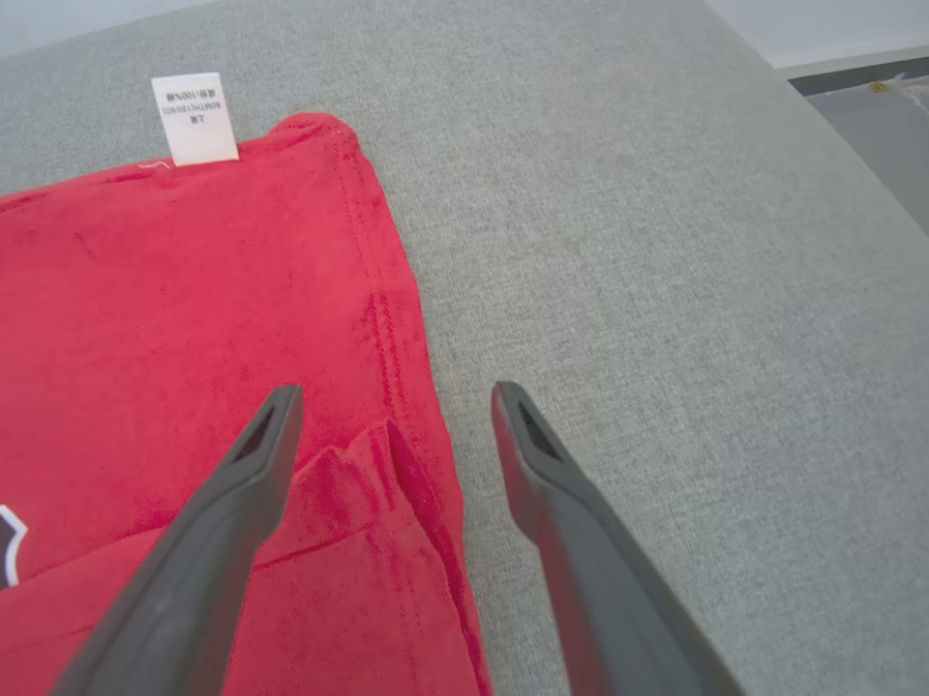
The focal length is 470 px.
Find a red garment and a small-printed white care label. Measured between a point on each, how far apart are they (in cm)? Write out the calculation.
Red garment: at (44, 354), depth ≈ 18.3 cm
Small-printed white care label: at (190, 98), depth ≈ 18.6 cm
Gap in the image plane ≈ 11.7 cm
Depth gap = 18.6 − 18.3 = 0.3 cm
Straight-line distance = √(gap in the image plane² + depth gap²) = √(11.7² + 0.3²) = 11.7 cm
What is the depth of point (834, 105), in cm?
72.1
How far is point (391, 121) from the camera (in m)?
0.222
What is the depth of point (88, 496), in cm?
16.1
